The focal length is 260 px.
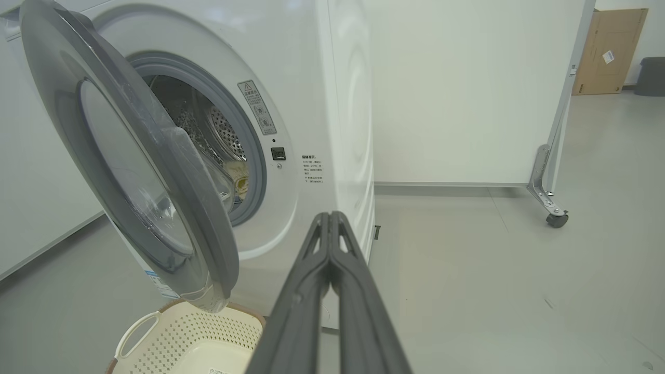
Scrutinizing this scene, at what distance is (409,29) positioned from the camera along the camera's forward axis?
2.648 feet

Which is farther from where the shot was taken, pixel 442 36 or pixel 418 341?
pixel 442 36

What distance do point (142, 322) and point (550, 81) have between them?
129.6 centimetres

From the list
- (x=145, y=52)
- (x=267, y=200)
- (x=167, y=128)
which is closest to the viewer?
(x=167, y=128)

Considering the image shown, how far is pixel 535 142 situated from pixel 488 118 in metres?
0.19

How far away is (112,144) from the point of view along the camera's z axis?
48.2cm

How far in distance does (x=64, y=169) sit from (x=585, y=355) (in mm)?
1856

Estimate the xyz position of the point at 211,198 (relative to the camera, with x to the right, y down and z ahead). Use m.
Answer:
(-0.120, 0.013, 0.260)

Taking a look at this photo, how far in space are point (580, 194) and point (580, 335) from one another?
2.272 feet

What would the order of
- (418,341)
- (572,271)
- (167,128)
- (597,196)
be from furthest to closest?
1. (597,196)
2. (572,271)
3. (418,341)
4. (167,128)

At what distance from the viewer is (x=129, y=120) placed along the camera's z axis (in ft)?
0.70

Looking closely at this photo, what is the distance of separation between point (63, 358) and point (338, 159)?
0.92 metres

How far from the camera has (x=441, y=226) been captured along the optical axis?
92.8 cm

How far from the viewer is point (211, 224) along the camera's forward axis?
261 millimetres

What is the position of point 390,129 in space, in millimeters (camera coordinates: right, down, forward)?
(223, -213, 981)

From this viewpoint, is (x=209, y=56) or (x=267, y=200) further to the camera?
(x=267, y=200)

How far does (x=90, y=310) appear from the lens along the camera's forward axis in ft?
2.57

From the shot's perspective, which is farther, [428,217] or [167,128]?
[428,217]

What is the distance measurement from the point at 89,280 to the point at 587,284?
158.4 cm

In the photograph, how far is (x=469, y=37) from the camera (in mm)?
789

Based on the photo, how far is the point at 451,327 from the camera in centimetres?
60.5

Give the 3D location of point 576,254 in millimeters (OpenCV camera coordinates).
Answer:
(724, 204, 738)

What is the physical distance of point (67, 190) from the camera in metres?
1.11
